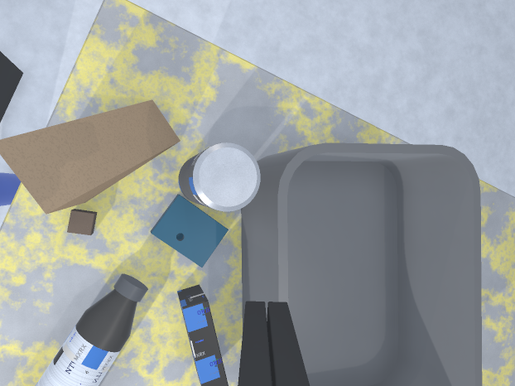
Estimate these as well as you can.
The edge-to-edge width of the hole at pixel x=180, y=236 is 8 mm.
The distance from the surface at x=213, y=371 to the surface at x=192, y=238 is 128 mm.
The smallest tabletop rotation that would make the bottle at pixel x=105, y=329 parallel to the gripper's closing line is 59°.
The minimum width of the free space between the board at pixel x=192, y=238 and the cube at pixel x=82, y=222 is 55 mm.
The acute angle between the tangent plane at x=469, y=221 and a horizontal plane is 90°.
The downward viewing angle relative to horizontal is 74°.
